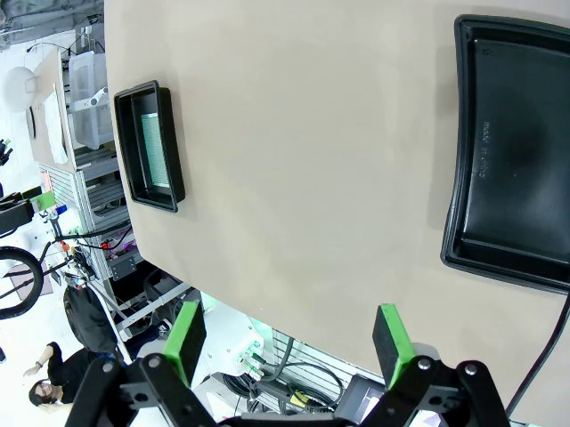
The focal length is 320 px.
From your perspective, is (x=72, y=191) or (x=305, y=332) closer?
(x=305, y=332)

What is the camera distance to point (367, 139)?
268 mm

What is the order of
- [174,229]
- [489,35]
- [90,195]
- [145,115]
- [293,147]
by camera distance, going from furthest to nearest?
[90,195]
[174,229]
[145,115]
[293,147]
[489,35]

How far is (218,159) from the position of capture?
390 mm

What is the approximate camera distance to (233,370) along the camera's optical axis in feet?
2.281

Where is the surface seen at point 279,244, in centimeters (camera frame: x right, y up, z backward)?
(-0.6, -2.7, -37.9)

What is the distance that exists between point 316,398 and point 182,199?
566 millimetres

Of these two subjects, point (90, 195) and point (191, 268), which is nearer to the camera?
point (191, 268)

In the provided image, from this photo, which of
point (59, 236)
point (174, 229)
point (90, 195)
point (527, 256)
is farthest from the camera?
point (90, 195)

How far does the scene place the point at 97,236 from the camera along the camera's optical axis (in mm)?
1426

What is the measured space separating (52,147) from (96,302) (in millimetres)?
841

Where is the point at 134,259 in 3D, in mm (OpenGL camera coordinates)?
(-830, -211, -1624)

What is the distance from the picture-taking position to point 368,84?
0.247 meters

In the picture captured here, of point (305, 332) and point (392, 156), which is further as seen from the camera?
point (305, 332)

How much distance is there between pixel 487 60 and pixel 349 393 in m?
0.594

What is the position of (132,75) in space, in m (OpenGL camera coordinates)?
(-0.249, 0.239, -0.443)

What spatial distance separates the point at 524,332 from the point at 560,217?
0.118 m

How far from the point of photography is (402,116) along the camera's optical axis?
24.1cm

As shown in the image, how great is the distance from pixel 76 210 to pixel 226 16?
142.2 centimetres

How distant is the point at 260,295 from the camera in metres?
0.439

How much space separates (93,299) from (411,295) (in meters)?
1.671

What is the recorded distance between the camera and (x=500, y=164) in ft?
0.668

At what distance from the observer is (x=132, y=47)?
421 millimetres
